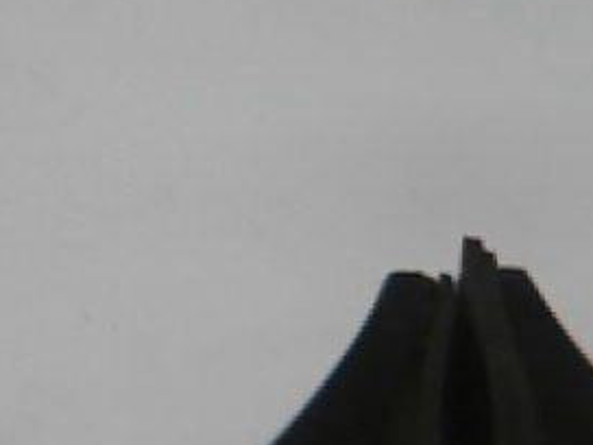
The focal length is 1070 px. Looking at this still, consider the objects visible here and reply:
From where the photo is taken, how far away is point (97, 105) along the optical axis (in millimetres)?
456

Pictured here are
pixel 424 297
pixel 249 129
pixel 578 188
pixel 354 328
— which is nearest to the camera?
pixel 424 297

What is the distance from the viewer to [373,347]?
10.4cm

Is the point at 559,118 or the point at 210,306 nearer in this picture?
the point at 210,306

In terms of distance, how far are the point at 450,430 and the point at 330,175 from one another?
33.1 cm

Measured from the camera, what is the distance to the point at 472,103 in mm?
443

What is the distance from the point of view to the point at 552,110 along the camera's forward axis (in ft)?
1.439

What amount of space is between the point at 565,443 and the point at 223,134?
36.8 centimetres

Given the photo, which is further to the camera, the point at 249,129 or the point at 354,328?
the point at 249,129

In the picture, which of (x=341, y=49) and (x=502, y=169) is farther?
(x=341, y=49)

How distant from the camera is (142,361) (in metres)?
0.389

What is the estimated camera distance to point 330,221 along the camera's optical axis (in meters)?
0.416

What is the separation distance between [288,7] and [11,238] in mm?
155

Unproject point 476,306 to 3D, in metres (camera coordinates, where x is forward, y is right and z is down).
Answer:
(0.113, 0.019, 0.009)

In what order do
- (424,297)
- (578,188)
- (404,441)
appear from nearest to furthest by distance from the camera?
(404,441)
(424,297)
(578,188)

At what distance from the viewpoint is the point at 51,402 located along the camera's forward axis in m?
0.383

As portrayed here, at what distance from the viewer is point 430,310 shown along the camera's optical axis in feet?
0.373

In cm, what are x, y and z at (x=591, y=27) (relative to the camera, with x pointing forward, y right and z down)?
(46.3, 13.2, -8.7)

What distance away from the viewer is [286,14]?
1.575ft

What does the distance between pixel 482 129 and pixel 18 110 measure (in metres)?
0.190

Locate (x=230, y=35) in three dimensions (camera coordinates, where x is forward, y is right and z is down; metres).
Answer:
(0.475, -0.030, -0.082)

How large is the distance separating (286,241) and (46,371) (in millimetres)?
93

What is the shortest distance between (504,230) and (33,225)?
177mm
